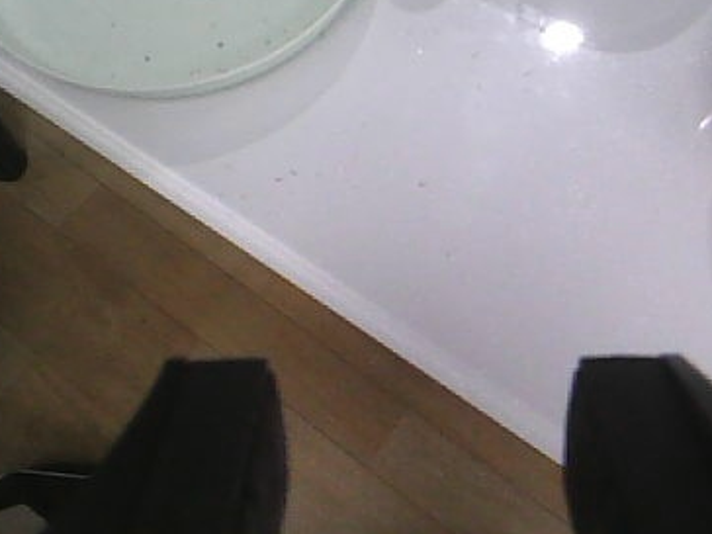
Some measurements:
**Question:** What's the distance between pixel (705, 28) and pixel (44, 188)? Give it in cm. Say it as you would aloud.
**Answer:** One hundred five centimetres.

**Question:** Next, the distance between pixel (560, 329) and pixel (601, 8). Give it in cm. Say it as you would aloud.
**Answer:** Fourteen centimetres.

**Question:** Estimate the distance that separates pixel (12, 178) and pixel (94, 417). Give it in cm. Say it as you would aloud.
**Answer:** Thirty-four centimetres.

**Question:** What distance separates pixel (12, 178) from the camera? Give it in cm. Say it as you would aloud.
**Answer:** One hundred twenty-eight centimetres.

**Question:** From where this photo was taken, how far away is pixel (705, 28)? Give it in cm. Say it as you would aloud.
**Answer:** Thirty-eight centimetres.

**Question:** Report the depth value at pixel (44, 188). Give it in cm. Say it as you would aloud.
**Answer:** One hundred twenty-eight centimetres.

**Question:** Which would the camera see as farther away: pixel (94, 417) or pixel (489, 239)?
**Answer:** Pixel (94, 417).

